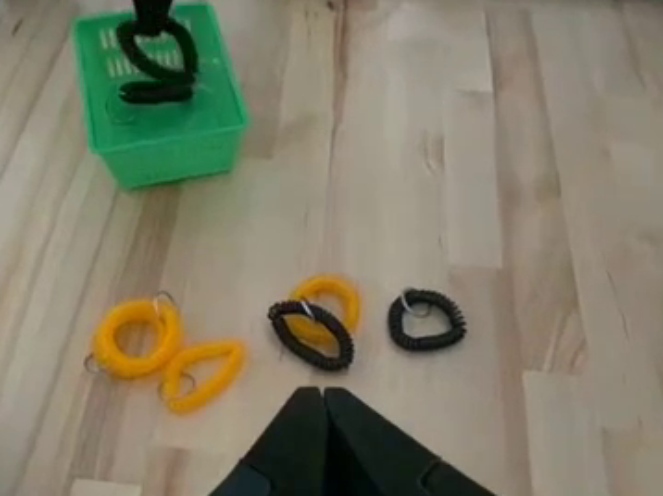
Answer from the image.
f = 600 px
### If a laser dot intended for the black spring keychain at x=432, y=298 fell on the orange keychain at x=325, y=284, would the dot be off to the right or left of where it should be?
left

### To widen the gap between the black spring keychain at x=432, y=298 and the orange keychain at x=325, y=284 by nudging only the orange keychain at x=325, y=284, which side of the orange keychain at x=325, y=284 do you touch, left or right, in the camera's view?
right

